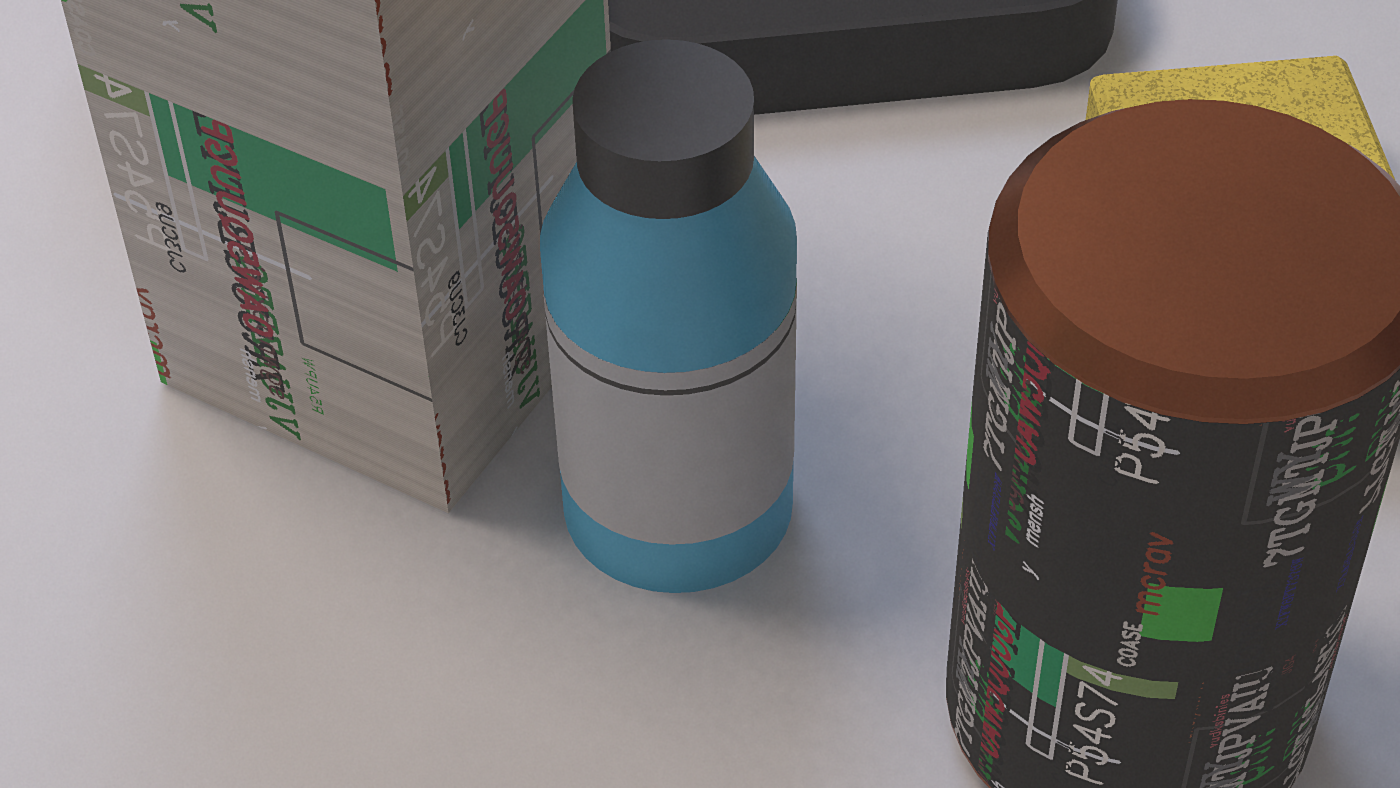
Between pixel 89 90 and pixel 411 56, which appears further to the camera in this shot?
pixel 89 90

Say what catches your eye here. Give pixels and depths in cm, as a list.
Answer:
- bottle [671,323]: 42.9 cm

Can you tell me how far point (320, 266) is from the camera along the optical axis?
460 mm

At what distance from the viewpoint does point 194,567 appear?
489 millimetres

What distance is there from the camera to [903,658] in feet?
1.550

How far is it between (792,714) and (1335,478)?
0.424ft

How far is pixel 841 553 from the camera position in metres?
0.489

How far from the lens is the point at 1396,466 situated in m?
0.501

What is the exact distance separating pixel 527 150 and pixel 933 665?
0.397ft

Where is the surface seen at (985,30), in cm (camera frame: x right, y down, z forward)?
(6.3, -8.0, 56.2)

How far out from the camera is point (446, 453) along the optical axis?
0.485m

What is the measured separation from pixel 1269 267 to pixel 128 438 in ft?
0.805

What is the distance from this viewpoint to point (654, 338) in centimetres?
43.1

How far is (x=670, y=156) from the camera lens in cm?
41.1

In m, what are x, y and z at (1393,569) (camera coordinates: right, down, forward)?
(0.132, 0.033, 0.484)

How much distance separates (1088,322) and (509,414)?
0.171 metres

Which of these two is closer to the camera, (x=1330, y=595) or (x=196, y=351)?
(x=1330, y=595)

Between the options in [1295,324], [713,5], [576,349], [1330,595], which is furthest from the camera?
[713,5]
